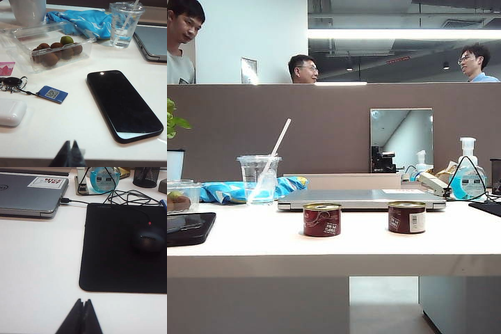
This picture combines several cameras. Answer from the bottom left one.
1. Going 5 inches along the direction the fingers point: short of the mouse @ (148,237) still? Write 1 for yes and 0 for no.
1
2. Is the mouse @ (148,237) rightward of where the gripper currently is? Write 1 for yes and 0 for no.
1
